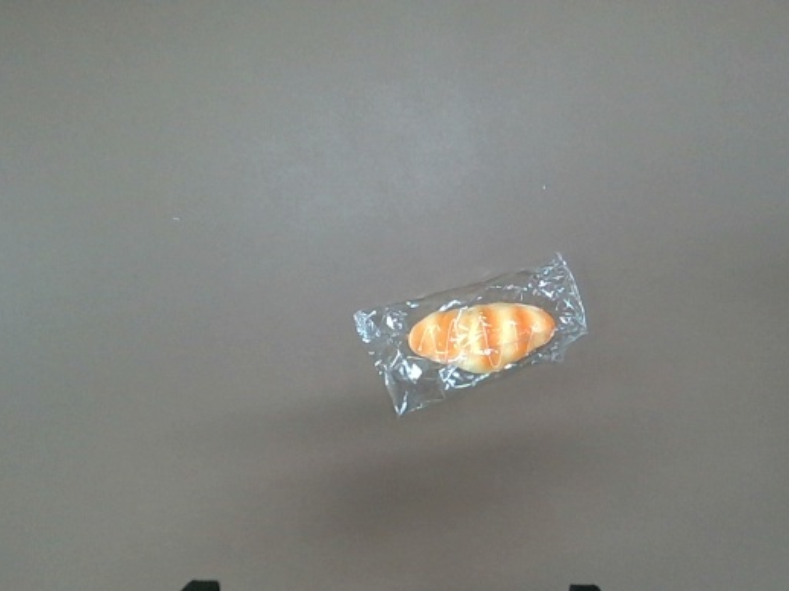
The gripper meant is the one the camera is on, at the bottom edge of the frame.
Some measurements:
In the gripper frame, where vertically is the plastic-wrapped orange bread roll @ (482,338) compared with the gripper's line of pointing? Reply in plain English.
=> Nudge it 2.1 cm up.
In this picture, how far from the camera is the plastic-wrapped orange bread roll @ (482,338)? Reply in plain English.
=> About 54.1 cm from the camera.
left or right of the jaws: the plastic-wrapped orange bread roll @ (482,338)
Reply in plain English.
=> I'd say right.
